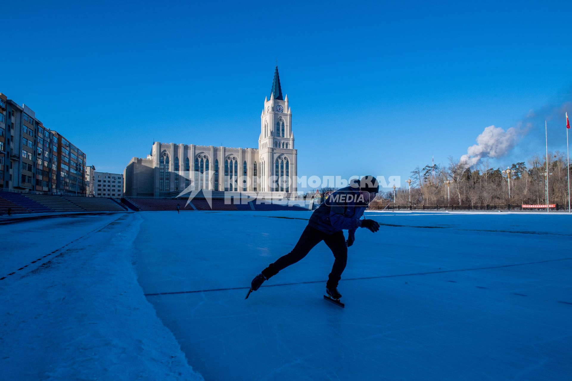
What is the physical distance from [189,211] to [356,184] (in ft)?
149

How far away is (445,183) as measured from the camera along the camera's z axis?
211 feet

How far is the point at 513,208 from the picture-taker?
41.5 m

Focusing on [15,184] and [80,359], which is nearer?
[80,359]

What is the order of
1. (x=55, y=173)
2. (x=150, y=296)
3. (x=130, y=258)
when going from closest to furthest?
1. (x=150, y=296)
2. (x=130, y=258)
3. (x=55, y=173)

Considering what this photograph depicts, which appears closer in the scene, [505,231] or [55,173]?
[505,231]

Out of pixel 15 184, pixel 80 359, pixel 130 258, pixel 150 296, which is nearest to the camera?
pixel 80 359

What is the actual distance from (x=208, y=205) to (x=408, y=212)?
3680 cm

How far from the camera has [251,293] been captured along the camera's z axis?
3609 millimetres

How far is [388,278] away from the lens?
434 cm

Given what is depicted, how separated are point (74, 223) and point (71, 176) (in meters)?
70.5

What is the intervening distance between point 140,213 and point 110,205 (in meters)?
12.3

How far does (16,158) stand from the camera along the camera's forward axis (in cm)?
4366

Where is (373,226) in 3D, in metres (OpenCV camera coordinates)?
(0.88, 0.36, 3.22)

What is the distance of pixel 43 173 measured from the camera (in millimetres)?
55250

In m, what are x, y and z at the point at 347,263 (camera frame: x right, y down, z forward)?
(1.11, 1.31, 5.73)

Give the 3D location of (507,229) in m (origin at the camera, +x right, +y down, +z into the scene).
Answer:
(8.64, 1.53, 12.41)

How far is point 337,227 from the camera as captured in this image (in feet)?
10.5

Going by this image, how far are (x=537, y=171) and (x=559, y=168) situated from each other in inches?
174

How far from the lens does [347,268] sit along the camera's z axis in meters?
5.12

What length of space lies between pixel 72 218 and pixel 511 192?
226 ft

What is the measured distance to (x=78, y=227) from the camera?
1327 centimetres

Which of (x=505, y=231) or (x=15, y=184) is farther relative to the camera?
(x=15, y=184)
